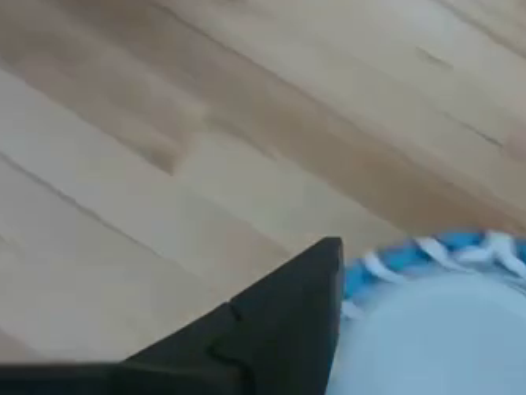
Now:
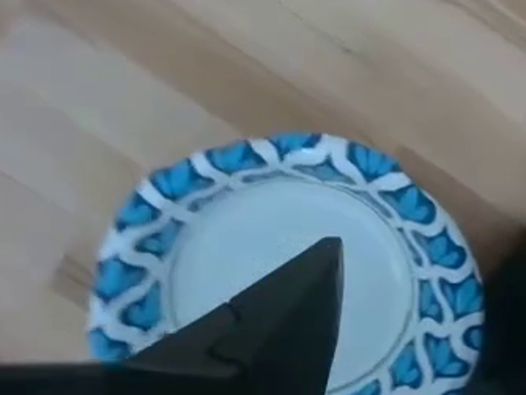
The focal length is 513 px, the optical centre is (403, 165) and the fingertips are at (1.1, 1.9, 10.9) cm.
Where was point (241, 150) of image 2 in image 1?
[412, 250]
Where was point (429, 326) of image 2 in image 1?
out of view
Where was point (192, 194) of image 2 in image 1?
[362, 291]
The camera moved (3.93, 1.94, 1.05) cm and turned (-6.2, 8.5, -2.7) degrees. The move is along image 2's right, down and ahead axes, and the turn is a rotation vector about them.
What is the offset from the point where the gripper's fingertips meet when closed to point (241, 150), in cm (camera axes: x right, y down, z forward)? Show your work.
Same point in image 1: (412, 250)
Lens distortion: small
With the camera's turn undone = (412, 250) rotated by (6.2, -8.5, 2.7) degrees = (333, 193)
Disparity in x = 333 - 241 = 92 px
Pixels from centre = 333 - 403 = -70 px
Depth = (focal length * move right - pixels from centre * move ahead) / disparity = (513 * 3.93 - (-70) * 1.05) / 92 = (2016.09 - (-73.5)) / 92 = 2089.59 / 92 = 22.7 cm
Right of the camera = (x - centre x) * depth / focal length = (241 - 403) * 22.7 / 513 = -7.2 cm
Down from the camera = (y - centre y) * depth / focal length = (150 - 165) * 22.7 / 513 = -0.7 cm
From the fingertips = (right, down, depth) - fingertips = (-7.2, -0.7, 22.7) - (1.1, 1.9, 10.9) = (-8.3, -2.6, 11.8) cm
Between the fingers? no
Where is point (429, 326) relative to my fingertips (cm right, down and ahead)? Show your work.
Same point in image 1: out of view, so can't triangulate
Depth by eye: about 27.2 cm
Right of the camera = (x - centre x) * depth / focal length = (429 - 403) * 27.2 / 513 = 1.4 cm
Down from the camera = (y - centre y) * depth / focal length = (326 - 165) * 27.2 / 513 = 8.5 cm
From the fingertips = (right, down, depth) - fingertips = (1.4, 8.5, 27.2) - (1.1, 1.9, 10.9) = (0.3, 6.6, 16.3) cm
Between the fingers? no
